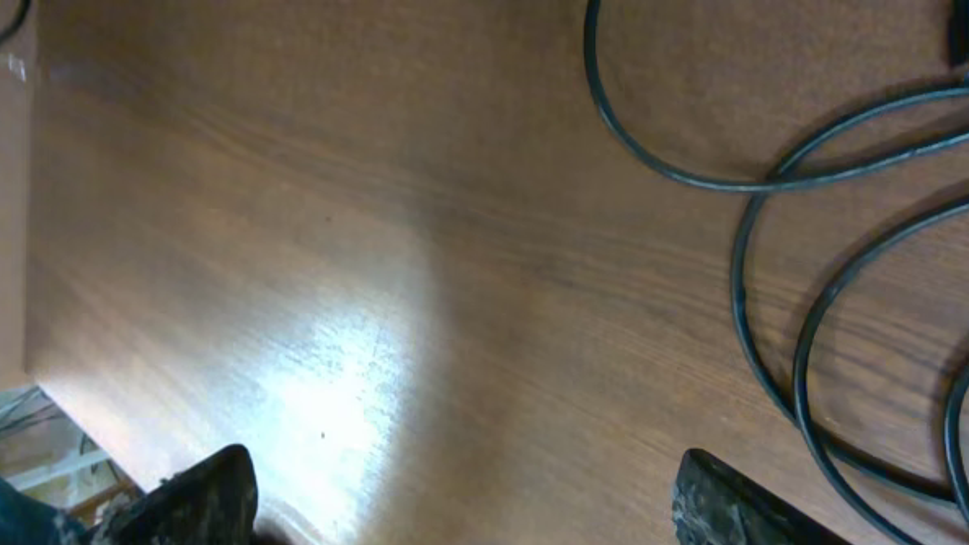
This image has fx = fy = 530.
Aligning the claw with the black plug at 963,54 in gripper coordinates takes 0.189 meters to the right and 0.070 meters up.
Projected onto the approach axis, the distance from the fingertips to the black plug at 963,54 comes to 0.150 meters.
